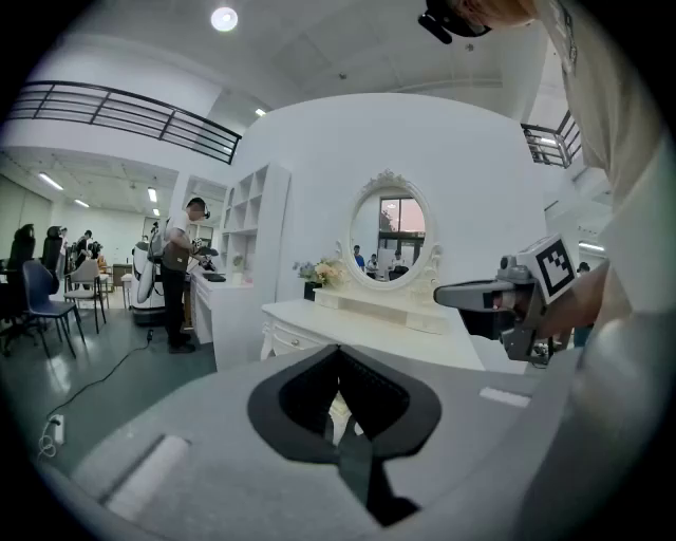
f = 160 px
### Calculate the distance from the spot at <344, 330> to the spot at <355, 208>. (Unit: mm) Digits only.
766

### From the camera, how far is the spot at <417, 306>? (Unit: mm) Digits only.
778

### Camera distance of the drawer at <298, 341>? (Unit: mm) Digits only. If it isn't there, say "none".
686

